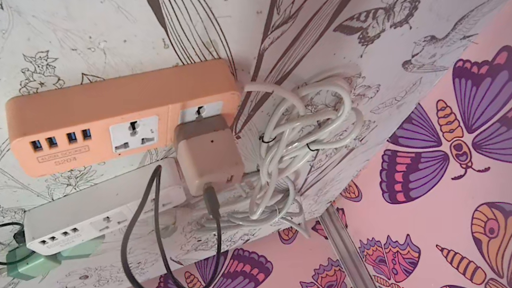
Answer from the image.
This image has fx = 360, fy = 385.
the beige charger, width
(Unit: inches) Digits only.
1.7
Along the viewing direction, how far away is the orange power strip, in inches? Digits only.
9.3
